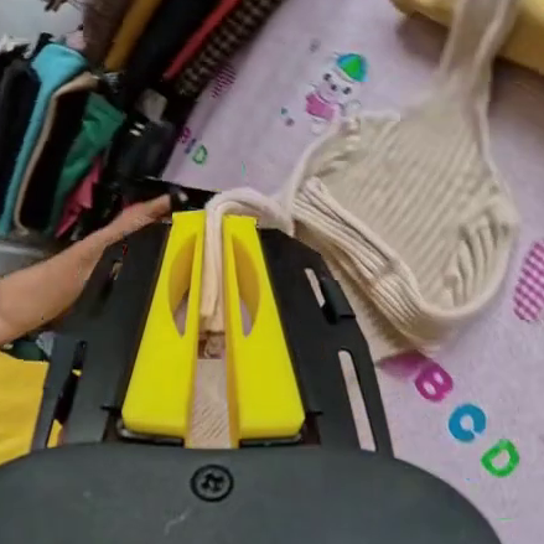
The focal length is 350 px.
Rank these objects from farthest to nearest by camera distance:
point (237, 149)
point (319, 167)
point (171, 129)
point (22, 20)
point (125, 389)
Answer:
point (22, 20) > point (171, 129) > point (237, 149) > point (319, 167) > point (125, 389)

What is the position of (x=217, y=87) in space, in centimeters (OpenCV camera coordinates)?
(-10.9, -39.8, 67.6)

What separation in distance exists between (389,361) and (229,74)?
60.7 cm

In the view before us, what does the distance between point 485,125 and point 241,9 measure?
50.9 centimetres

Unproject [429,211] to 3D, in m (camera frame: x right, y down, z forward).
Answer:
(0.181, -0.063, 0.377)

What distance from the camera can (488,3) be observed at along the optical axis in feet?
0.848

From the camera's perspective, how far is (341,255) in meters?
0.428

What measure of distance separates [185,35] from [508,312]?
0.697 metres

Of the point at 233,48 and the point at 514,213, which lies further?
the point at 233,48

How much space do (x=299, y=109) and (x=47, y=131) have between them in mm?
539

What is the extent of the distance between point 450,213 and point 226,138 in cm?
43.6

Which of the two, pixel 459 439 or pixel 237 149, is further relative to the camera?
pixel 237 149

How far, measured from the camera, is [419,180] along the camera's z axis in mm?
387

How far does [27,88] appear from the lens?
1.773 feet

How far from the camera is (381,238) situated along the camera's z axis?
16.34 inches

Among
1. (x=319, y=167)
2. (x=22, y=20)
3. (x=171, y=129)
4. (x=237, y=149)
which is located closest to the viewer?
(x=319, y=167)

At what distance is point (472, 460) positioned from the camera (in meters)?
0.327

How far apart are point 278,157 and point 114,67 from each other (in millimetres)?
441

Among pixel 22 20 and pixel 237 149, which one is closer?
pixel 237 149

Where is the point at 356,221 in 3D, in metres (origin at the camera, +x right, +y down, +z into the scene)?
(0.101, -0.058, 0.409)

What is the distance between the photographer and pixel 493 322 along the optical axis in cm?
33.4

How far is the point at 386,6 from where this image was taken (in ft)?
1.390

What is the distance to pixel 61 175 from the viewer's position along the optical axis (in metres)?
0.675
